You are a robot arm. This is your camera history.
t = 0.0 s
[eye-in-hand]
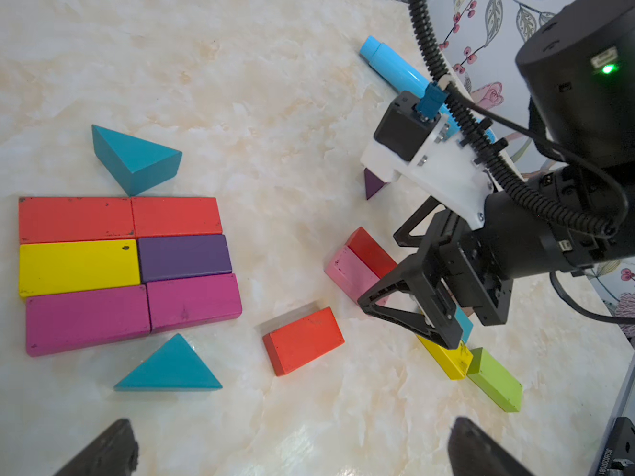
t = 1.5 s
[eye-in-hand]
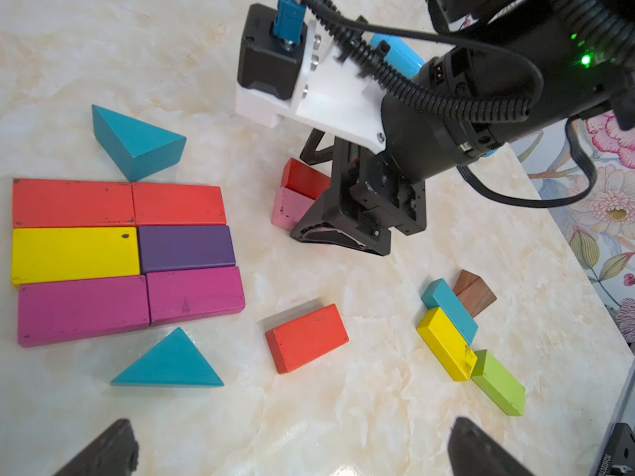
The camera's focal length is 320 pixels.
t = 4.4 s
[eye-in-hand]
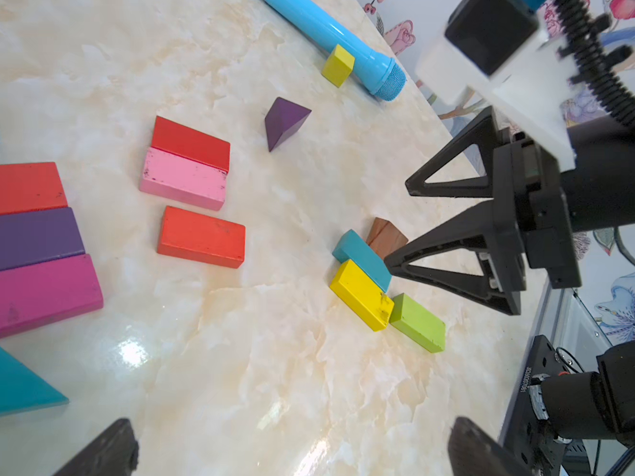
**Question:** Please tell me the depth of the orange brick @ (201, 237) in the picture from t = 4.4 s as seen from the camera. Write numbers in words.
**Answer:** twenty-three centimetres

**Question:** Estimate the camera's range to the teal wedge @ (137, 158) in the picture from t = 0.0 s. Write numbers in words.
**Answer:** twenty-two centimetres

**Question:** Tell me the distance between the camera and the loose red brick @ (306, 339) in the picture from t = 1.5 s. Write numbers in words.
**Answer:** twenty-three centimetres

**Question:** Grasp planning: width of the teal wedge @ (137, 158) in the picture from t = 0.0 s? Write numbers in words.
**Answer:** three centimetres

